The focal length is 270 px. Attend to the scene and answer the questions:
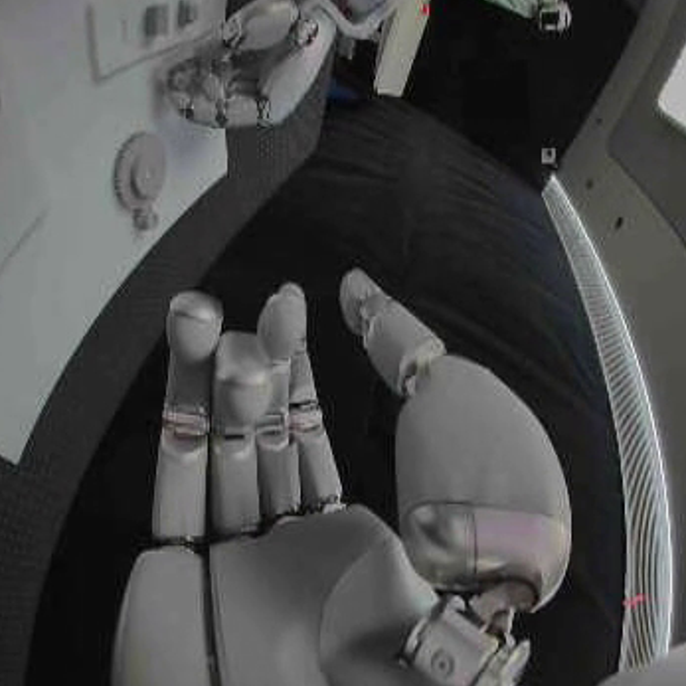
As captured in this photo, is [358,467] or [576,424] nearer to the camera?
[358,467]

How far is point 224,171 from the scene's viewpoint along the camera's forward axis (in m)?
0.335

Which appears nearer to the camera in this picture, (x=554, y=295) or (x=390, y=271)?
(x=390, y=271)

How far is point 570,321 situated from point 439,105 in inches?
85.14

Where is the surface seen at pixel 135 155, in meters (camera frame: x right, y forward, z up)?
(-0.185, 0.169, 0.136)

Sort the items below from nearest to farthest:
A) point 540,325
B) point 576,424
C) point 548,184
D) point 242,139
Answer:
point 242,139 < point 576,424 < point 540,325 < point 548,184

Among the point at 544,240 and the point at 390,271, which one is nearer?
the point at 390,271

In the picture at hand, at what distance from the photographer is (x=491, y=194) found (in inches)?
67.81

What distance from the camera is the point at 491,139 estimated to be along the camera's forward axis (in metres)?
2.193

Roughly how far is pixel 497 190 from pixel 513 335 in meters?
1.317

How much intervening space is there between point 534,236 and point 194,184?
2.191 m

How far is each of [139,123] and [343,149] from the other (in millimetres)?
1485

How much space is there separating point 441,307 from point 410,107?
2.183 m

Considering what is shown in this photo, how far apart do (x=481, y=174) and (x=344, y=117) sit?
1169mm

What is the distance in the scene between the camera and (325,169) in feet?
4.129

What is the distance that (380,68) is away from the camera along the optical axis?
999 mm

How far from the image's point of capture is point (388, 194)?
128.3cm

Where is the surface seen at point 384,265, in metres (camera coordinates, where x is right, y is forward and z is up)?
(0.164, 1.017, 0.245)

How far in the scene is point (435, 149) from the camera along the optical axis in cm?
181.9

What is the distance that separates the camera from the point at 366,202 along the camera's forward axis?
119.3 cm

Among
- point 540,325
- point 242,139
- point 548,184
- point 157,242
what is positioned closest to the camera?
point 157,242

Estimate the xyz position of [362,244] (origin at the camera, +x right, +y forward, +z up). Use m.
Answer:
(0.080, 1.042, 0.322)

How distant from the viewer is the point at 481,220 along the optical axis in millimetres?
1461
